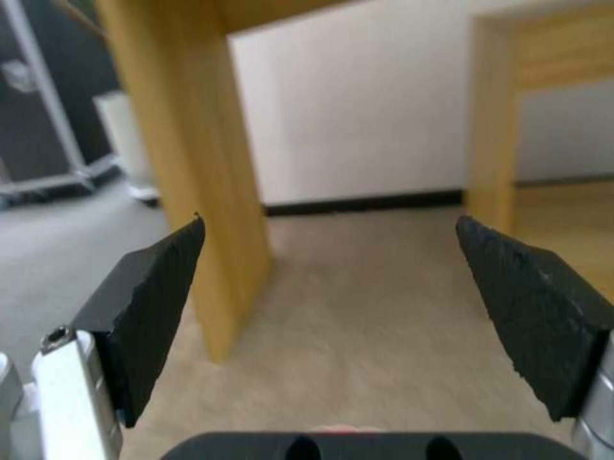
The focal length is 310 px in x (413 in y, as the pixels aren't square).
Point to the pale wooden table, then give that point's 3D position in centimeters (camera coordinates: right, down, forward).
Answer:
[191, 160], at (-25.7, -11.6, 67.7)

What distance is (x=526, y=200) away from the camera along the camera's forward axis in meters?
0.859

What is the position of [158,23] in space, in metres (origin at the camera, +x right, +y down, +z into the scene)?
(-0.289, -0.301, 0.591)

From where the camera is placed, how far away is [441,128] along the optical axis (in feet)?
3.352

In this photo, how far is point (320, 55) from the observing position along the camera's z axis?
1048 mm

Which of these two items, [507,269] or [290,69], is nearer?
[507,269]

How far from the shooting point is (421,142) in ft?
3.450

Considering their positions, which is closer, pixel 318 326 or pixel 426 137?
pixel 318 326

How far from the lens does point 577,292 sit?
77mm

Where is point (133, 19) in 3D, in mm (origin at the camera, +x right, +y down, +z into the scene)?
(-308, -280, 536)

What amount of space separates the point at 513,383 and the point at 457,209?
57.8 cm

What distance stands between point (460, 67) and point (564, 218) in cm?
44.1

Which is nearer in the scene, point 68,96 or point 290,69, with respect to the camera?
point 290,69

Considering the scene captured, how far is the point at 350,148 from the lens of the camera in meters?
1.127

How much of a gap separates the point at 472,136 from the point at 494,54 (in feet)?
0.811

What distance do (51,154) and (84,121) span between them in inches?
10.62

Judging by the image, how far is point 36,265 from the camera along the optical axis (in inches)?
57.62

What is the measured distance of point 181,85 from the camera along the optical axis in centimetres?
65.2
